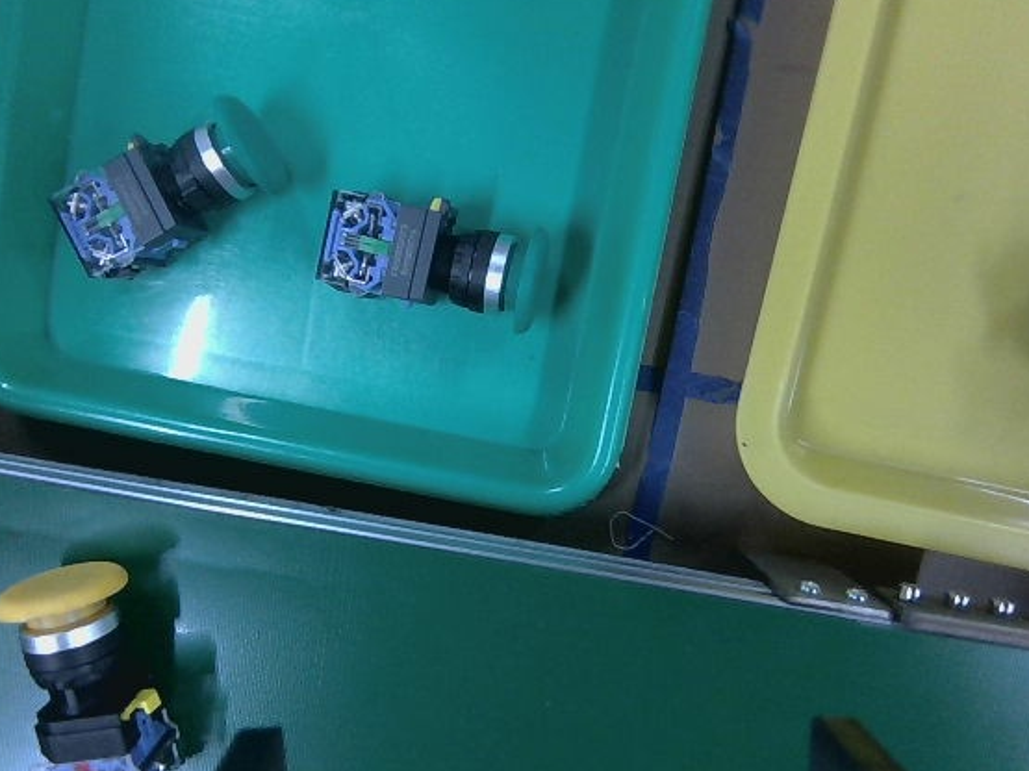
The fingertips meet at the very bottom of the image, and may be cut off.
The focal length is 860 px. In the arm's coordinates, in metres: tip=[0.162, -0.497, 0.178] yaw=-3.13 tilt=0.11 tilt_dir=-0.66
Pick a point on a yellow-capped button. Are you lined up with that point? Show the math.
Yellow-capped button: at (52, 599)
Where the gripper would land: (547, 599)
Offset right in the picture ~ -0.147 m
Offset up in the picture ~ 0.006 m
Picture right, in the arm's axes = (cos(yaw), sin(yaw)) = (cos(-3.13), sin(-3.13)) = (-1.000, -0.012)
Picture up, in the arm's axes = (-sin(yaw), cos(yaw)) = (0.012, -1.000)
Move = offset right * picture right + offset up * picture up = -0.147 * (-1.000, -0.012) + 0.006 * (0.012, -1.000) = (0.147, -0.004) m
Goal = tip + move = (0.162, -0.497) + (0.147, -0.004) = (0.309, -0.501) m
Length of the move = sqrt(0.147**2 + (-0.004)**2) = 0.147 m
Lined up (within 0.02 m)? 0.147 >= 0.02, so no
